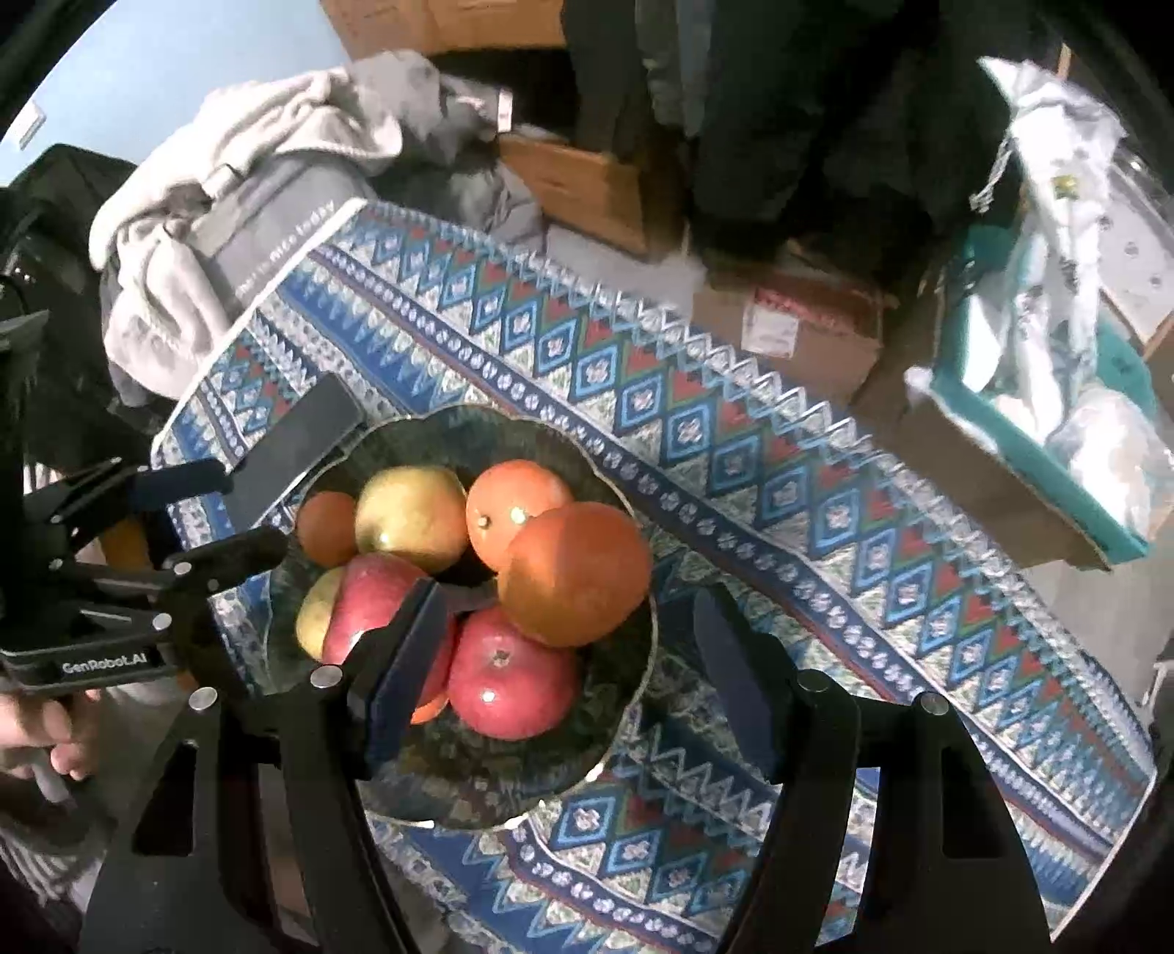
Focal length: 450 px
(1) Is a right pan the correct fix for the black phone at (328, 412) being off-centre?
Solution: No.
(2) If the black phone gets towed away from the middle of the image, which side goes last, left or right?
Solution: Right.
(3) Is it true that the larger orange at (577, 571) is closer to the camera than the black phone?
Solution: Yes.
